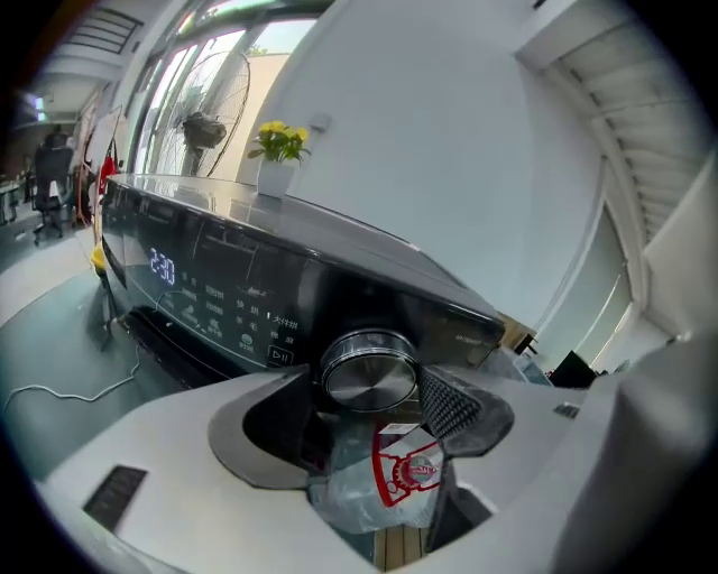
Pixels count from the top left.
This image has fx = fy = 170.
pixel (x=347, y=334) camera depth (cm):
10
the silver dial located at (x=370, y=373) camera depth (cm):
11
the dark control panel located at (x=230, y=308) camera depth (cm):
9
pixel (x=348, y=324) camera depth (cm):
10
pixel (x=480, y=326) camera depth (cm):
11
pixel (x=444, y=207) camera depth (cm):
76
